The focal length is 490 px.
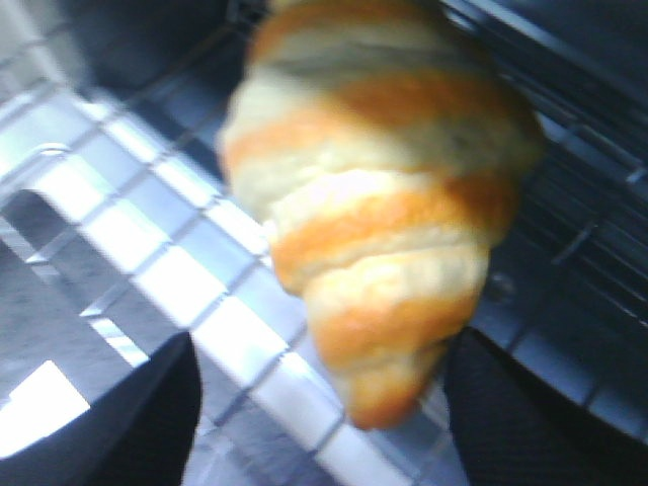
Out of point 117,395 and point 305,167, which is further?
point 305,167

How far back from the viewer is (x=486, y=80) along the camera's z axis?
0.417ft

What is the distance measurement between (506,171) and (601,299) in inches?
4.01

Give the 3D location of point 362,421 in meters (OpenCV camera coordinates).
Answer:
(0.009, 0.049, 0.129)

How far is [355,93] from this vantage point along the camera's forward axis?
0.113 meters

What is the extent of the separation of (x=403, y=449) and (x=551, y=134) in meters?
0.155

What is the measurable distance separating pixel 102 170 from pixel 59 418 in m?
0.096

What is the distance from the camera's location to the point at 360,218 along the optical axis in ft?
0.370

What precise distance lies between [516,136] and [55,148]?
0.172m

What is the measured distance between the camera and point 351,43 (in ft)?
0.398

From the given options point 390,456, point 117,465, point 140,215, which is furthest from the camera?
point 140,215

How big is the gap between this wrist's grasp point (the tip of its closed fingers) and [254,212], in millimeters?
43

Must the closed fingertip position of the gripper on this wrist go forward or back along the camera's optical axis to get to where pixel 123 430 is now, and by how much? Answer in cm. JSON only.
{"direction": "back", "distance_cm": 4.3}

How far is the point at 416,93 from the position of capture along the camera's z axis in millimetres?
115

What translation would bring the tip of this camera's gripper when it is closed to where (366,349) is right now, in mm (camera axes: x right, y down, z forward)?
(8, -4, 2)

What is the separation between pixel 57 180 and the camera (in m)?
0.195

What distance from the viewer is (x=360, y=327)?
0.383 ft

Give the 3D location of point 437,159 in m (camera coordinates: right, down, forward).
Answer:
(0.026, -0.017, 0.116)

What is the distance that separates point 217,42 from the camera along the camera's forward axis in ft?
0.762

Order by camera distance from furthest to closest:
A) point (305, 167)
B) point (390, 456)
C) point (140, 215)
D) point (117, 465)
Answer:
point (140, 215) → point (390, 456) → point (305, 167) → point (117, 465)

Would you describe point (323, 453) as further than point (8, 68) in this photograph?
No

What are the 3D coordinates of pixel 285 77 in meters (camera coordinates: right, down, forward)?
(-0.010, -0.036, 0.117)

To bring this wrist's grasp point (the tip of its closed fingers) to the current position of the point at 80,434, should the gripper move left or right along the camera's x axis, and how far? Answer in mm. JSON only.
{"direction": "left", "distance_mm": 37}

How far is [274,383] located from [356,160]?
3.78 inches

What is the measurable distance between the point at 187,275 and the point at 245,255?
0.073ft

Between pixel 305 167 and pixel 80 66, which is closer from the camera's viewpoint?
pixel 305 167

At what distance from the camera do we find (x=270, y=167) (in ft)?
0.382
